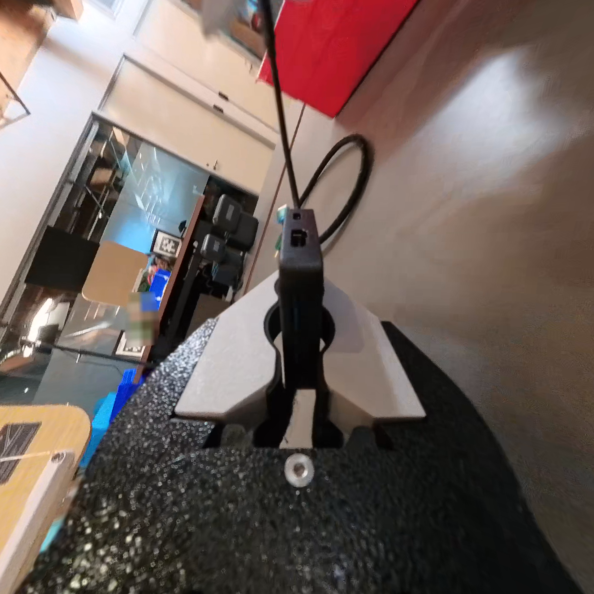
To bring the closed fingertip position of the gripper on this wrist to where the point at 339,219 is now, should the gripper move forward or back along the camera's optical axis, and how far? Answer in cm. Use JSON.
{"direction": "forward", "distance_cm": 6.3}

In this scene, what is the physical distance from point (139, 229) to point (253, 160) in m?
2.10

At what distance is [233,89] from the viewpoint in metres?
4.00

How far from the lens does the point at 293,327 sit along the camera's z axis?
8.2 centimetres

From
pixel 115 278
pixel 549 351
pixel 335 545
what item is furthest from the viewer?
pixel 115 278

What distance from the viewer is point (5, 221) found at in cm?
277.0

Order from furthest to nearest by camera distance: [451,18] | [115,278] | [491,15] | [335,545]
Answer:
[115,278] > [451,18] > [491,15] > [335,545]

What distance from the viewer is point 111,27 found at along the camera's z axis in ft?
10.69

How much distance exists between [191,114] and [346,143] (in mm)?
4611

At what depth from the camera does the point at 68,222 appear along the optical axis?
10.085 feet

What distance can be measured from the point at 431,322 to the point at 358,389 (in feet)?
0.22

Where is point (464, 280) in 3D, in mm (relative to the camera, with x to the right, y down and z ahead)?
(74, -7, 110)

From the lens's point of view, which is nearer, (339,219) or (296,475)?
(296,475)

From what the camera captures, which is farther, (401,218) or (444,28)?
(444,28)

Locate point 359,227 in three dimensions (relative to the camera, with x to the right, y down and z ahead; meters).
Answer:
(0.049, -0.054, 0.196)

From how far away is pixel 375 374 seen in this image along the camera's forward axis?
0.243 ft

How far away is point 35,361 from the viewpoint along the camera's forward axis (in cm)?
295.8

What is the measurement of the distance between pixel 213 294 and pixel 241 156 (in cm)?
330.4

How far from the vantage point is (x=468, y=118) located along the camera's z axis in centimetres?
13.6

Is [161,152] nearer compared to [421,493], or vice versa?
[421,493]

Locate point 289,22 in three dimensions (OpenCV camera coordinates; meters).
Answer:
(-0.008, -0.261, 0.237)

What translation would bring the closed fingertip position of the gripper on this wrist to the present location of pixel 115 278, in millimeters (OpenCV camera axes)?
(-1016, -86, 1246)

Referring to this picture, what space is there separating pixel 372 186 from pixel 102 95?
183.77 inches

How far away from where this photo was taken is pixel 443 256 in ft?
0.40

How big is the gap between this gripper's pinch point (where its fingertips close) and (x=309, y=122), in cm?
39.7

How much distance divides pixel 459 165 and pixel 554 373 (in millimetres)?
108

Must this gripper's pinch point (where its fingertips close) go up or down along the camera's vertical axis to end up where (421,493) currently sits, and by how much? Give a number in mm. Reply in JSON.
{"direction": "down", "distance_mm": 52}
